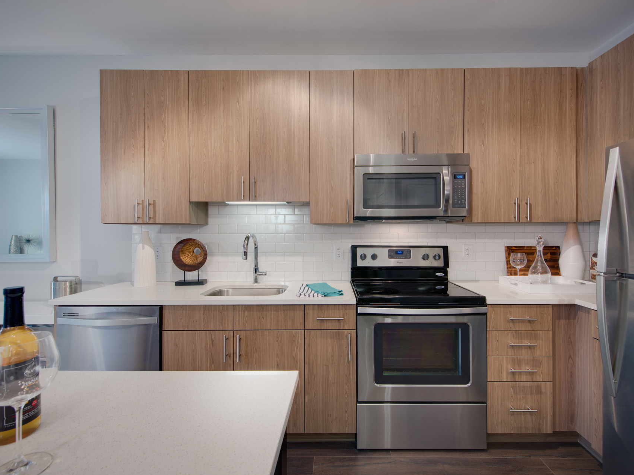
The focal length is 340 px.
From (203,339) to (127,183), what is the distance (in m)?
1.21

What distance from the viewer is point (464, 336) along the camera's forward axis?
193 centimetres

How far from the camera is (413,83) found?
226 cm

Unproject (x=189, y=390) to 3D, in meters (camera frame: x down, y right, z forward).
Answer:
(0.38, -0.32, 0.88)

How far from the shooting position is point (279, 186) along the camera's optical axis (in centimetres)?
235

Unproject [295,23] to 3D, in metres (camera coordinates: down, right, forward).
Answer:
(-1.41, -0.14, 2.23)

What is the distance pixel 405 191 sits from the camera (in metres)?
2.26

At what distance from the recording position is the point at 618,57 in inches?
75.4

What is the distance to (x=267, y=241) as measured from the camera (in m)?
2.66

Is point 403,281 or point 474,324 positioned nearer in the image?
point 474,324

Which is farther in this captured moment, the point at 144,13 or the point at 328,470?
the point at 144,13

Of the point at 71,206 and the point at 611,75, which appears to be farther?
the point at 71,206

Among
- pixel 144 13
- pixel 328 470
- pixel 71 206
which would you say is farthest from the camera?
pixel 71 206

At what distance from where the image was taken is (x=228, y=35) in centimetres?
240

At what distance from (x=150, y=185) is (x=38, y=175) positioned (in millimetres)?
1120

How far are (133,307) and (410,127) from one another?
208cm

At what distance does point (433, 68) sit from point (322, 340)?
6.70 ft

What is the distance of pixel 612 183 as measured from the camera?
48.1 inches

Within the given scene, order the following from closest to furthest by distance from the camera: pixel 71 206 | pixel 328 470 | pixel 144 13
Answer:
pixel 328 470, pixel 144 13, pixel 71 206

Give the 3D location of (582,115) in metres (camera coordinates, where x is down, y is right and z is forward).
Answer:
(-0.83, 1.80, 2.20)

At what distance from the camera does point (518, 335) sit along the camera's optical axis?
1.93 m

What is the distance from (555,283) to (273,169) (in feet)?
6.95

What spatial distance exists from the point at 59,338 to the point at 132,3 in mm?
2054
